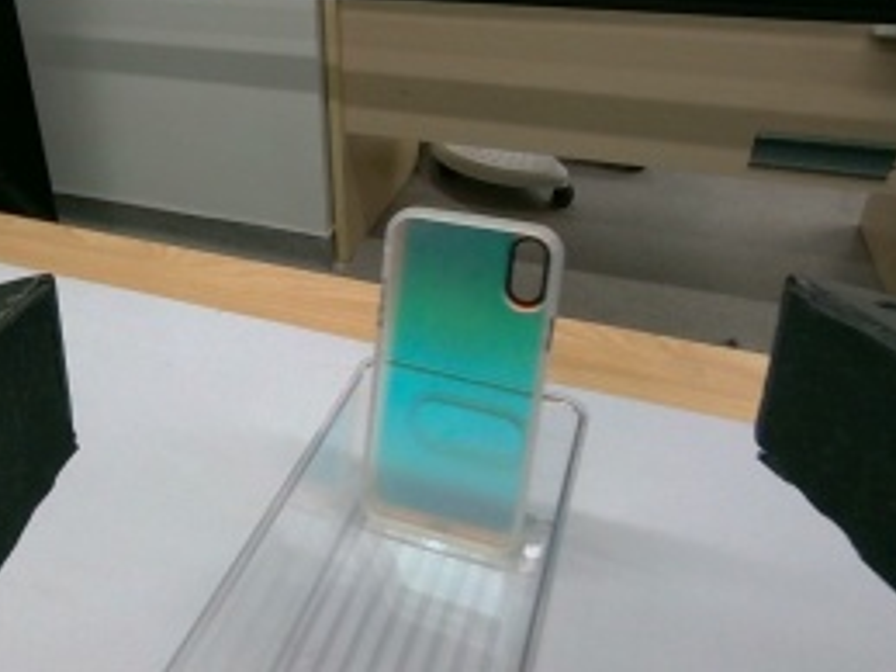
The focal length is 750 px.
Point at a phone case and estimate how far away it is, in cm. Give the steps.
Location: (472, 275)
Endpoints: (378, 367), (539, 387)
Span in pixels = sqrt((539 - 378)**2 + (387 - 367)**2) = 162 px
Real span ~ 7.0 cm
Depth = focal length * real span / span in pixels = 750 * 7.0 / 162 = 32.4 cm
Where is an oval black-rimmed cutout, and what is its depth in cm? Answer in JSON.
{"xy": [527, 278], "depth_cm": 30.9}
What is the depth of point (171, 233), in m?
1.891
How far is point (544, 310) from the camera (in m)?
0.308
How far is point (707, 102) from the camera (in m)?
1.317
